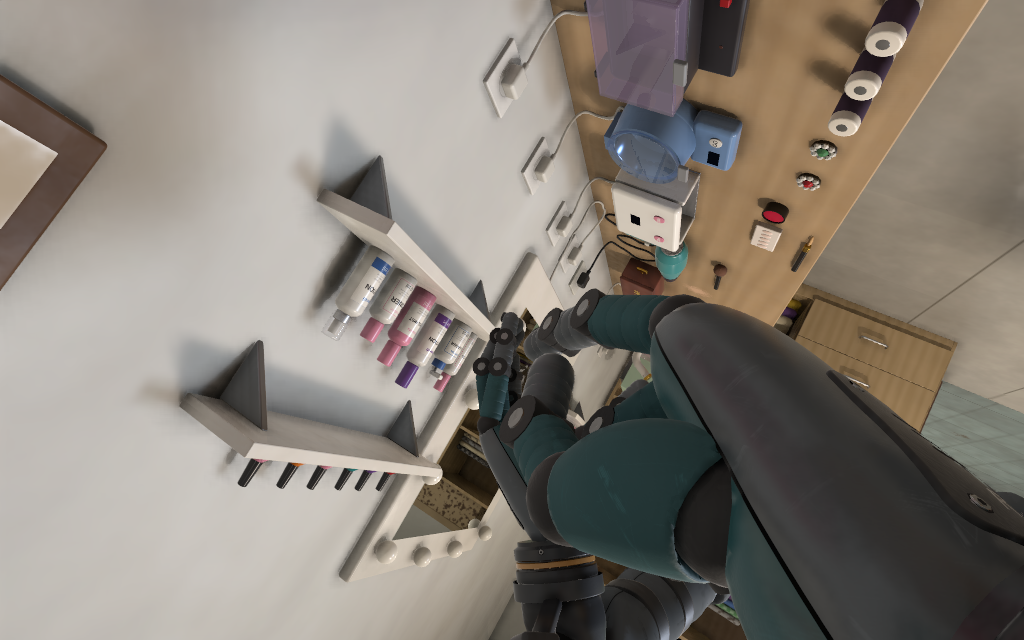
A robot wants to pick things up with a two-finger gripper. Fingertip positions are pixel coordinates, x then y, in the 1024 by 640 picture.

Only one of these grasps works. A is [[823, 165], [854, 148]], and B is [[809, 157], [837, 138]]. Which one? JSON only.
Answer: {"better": "B", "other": "slips"}

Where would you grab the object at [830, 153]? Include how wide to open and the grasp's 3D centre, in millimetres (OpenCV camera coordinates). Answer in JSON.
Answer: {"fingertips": [[798, 147], [848, 148]], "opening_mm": 73, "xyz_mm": [476, -264, 833]}

